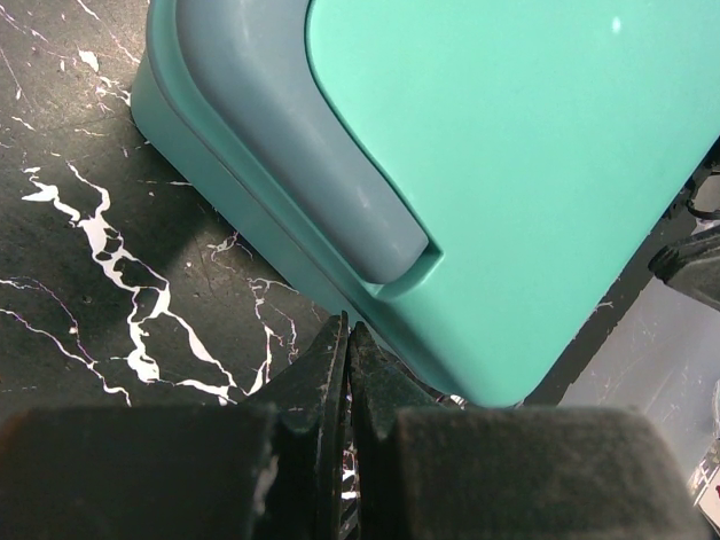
z offset pixel (389,383) from pixel (145,480)	6.1 centimeters
camera distance difference pixel (345,480) vs pixel (299,41)	22.7 centimeters
distance from camera to pixel (260,111)	8.5 centimeters
pixel (17,236) camera range	19.2 centimeters
